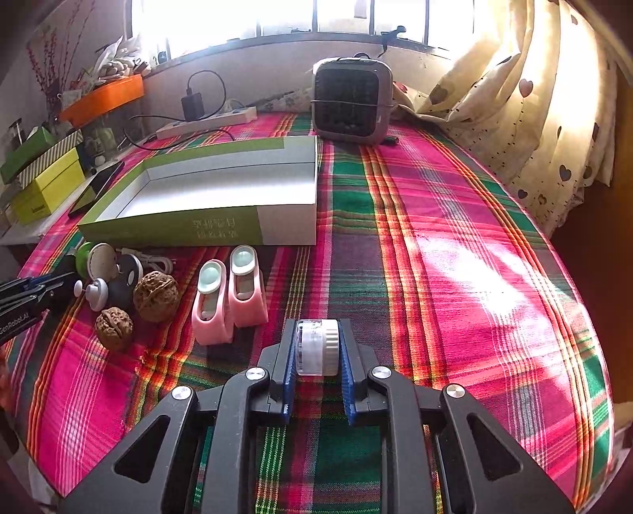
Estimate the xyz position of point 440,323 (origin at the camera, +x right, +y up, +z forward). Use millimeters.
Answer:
(75, -35, 128)

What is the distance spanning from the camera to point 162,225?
159 mm

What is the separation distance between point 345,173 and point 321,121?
0.126 m

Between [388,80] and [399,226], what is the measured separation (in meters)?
0.217

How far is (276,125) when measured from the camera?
417 mm

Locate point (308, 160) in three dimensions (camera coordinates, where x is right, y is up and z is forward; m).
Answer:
(-0.007, 0.122, 0.266)

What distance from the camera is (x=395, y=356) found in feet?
0.386

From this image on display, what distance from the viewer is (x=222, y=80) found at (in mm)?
467

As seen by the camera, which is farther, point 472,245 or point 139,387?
point 472,245

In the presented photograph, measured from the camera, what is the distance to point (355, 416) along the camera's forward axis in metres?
0.062

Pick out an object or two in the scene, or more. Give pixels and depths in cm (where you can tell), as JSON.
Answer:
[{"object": "empty green-sided box", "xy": [190, 231], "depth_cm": 16.3}, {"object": "small white-capped clear jar", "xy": [317, 348]}]

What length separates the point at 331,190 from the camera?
227 millimetres

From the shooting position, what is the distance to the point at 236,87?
485mm

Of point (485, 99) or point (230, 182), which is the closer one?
point (230, 182)

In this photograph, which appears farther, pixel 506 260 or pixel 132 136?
pixel 132 136

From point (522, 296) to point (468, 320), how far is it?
6.5 centimetres

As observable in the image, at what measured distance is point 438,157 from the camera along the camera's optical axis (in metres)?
0.310

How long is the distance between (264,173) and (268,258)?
0.131m
